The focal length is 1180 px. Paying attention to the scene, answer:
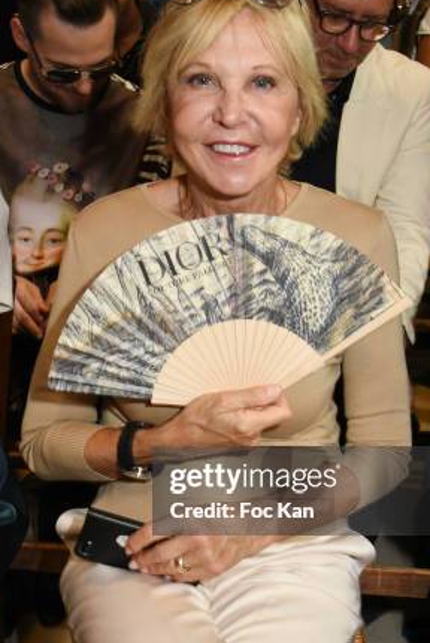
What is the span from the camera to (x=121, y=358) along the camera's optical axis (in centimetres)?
155

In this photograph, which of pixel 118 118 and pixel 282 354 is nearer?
pixel 282 354

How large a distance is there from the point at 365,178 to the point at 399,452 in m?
0.76

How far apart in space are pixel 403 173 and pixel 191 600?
1.14 meters

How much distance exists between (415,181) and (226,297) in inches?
37.9

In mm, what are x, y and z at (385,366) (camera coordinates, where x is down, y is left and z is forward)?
(66, -250, 1730)

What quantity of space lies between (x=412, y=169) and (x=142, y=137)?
0.55 metres

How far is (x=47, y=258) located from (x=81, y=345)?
2.51 feet

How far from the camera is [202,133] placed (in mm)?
1729

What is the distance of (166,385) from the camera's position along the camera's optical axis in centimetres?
155

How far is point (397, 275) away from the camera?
179 cm

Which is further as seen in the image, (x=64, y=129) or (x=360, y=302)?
(x=64, y=129)

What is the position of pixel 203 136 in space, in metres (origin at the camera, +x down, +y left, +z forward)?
(-0.27, 0.02, 1.73)

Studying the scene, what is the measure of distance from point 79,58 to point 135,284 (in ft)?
2.88

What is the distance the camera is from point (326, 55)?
227 centimetres

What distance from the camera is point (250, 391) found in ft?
4.95

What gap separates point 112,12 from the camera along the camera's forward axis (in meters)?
2.33

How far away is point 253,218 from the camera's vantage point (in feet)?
5.07

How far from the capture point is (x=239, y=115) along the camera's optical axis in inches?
67.0

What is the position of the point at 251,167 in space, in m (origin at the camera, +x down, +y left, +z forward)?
(-0.22, -0.05, 1.72)

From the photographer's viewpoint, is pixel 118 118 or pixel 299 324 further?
pixel 118 118
